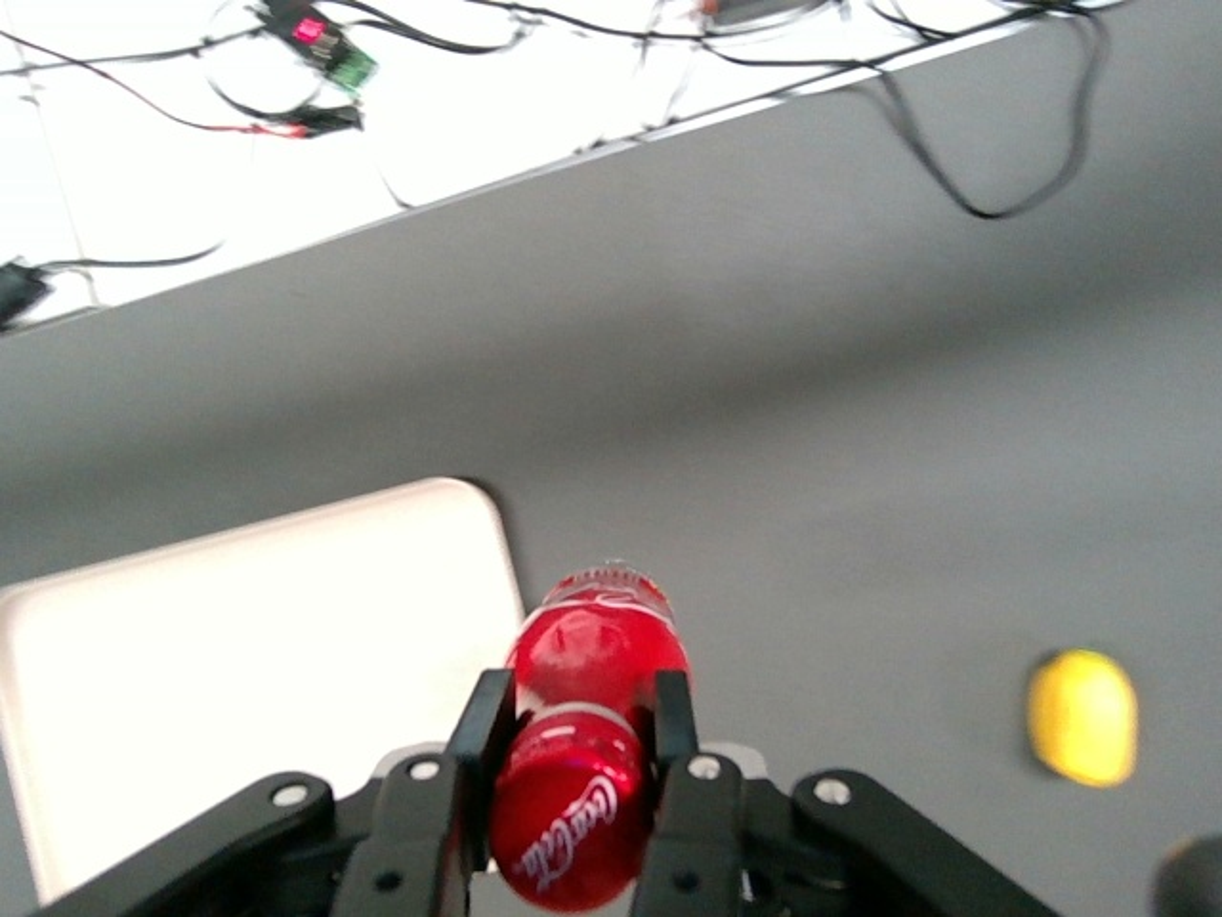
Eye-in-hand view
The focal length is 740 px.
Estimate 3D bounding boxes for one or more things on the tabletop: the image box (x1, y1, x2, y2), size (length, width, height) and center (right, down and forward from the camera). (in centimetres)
yellow lemon: [1027, 648, 1138, 787]; [8.1, 5.0, 3.9]; [29.8, 16.2, 46.2] cm

